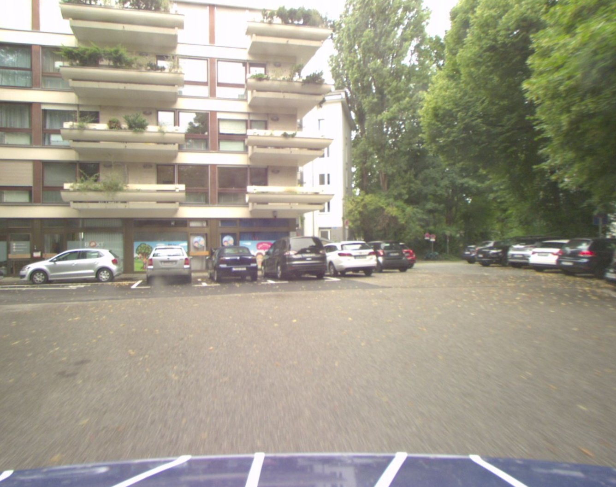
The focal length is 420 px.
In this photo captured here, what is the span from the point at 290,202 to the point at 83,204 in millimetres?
9651

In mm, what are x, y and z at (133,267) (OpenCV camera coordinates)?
(-8699, 1186, 19928)

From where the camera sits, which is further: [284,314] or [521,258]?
[521,258]

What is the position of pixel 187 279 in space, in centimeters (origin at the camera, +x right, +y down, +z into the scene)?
(-474, 140, 1582)

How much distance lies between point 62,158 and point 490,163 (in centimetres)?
2330

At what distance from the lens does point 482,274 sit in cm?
1939

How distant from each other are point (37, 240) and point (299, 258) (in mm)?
12750

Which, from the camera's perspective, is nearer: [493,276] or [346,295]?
[346,295]

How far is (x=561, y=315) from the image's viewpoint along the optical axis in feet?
29.8

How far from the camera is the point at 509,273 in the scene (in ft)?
64.1

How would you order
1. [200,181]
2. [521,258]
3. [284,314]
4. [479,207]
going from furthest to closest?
1. [479,207]
2. [200,181]
3. [521,258]
4. [284,314]

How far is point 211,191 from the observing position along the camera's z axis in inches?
829

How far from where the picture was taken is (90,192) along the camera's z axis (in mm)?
17653

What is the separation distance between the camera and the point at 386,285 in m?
14.5

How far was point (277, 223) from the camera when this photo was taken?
22.3 m

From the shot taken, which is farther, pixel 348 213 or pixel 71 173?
pixel 348 213

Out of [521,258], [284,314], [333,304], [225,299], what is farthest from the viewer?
[521,258]

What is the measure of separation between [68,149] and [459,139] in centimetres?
1890

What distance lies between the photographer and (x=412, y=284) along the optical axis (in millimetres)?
14689

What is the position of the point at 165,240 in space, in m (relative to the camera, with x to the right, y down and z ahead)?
(-7.24, -0.16, 20.45)

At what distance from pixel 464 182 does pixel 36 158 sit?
1488 inches

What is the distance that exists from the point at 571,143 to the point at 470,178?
35.0 m

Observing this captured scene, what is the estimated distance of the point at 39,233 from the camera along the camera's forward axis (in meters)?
18.6
